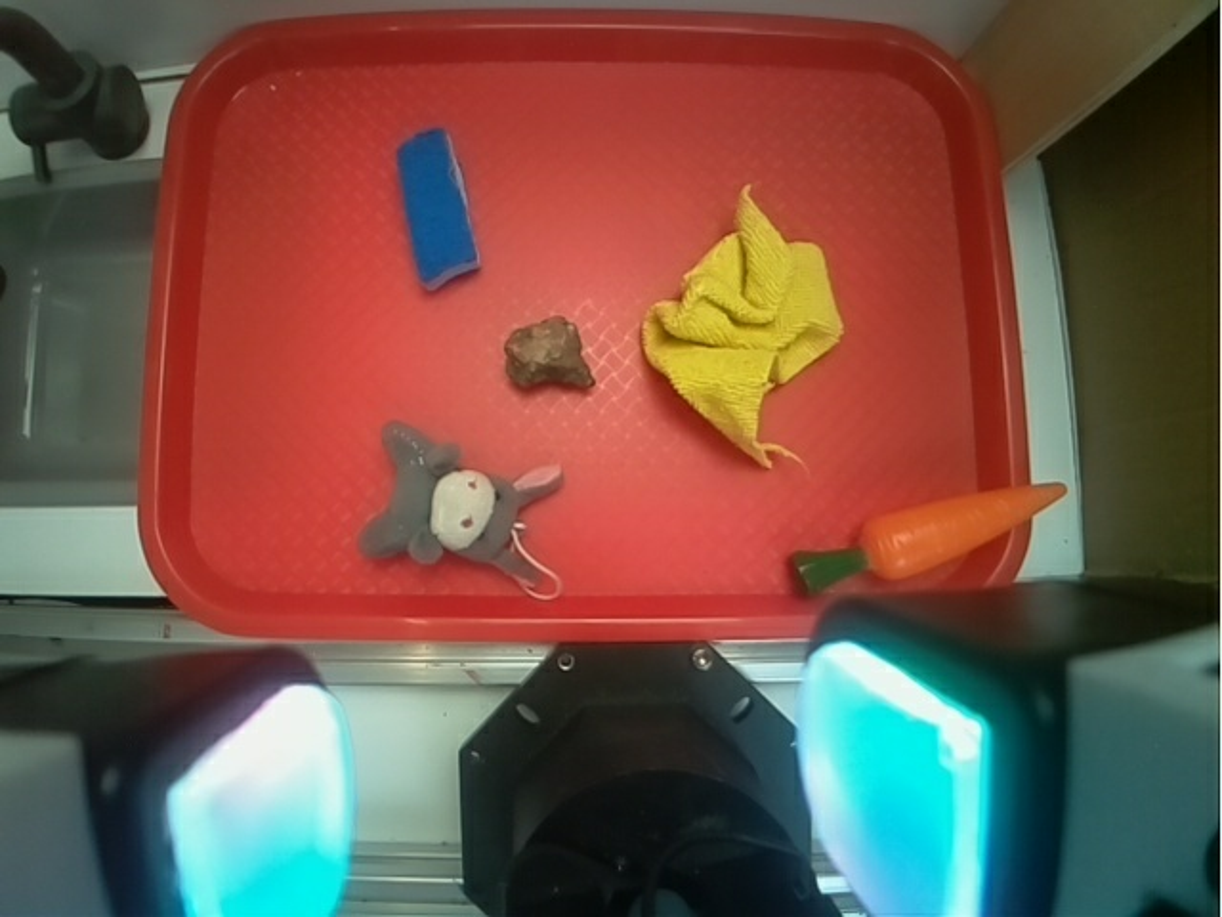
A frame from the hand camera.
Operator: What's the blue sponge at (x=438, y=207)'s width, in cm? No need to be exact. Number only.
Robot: 3
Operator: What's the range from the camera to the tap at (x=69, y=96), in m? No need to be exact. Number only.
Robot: 0.29
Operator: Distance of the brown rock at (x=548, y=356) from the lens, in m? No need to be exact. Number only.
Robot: 0.30
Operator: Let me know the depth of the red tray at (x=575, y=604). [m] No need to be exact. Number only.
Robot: 0.30
